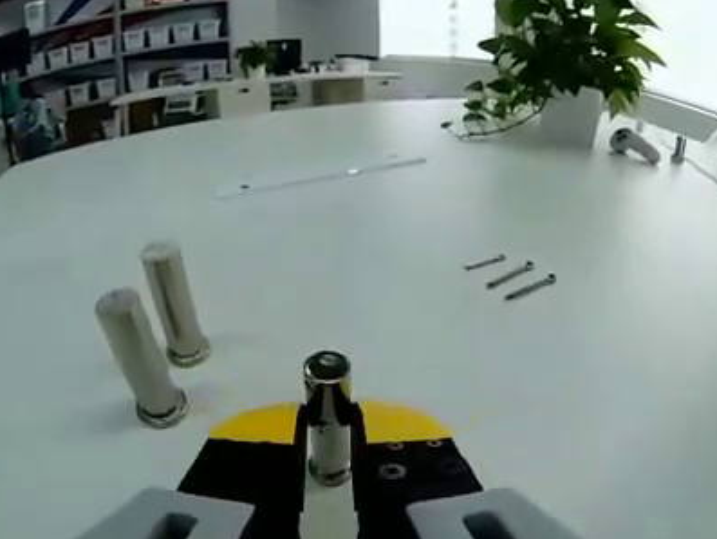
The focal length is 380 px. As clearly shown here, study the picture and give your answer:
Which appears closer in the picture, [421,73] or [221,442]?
[221,442]

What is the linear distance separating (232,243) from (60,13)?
19.609 feet

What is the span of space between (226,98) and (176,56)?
2.551 metres

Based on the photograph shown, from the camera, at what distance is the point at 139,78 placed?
3996mm

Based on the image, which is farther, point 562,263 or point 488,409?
point 562,263

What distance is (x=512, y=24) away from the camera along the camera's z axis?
2.236 ft

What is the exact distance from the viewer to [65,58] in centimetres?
329.4

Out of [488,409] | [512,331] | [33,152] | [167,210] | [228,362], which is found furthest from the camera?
[33,152]

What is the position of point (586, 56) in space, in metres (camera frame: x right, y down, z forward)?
(0.460, -0.395, 0.566)

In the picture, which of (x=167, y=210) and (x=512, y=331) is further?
(x=167, y=210)

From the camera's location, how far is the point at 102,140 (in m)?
4.020

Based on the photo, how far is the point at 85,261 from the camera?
10.73 inches

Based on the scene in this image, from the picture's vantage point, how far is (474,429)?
0.521 ft

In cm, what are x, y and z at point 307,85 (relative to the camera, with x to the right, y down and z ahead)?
(-59.2, -225.3, 430.2)

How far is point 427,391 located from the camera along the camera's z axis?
0.588 ft

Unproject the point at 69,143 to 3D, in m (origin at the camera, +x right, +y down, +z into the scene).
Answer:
(-3.685, -1.549, 3.677)

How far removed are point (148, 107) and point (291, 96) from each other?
73.23 inches

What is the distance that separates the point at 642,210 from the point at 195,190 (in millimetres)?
561

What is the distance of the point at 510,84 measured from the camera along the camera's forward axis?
0.655 m

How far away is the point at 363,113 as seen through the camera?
913 millimetres

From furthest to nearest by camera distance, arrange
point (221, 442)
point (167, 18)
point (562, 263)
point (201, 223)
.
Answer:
point (167, 18) > point (201, 223) > point (562, 263) > point (221, 442)

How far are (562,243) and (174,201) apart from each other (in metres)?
0.403

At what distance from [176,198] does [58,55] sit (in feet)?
17.360
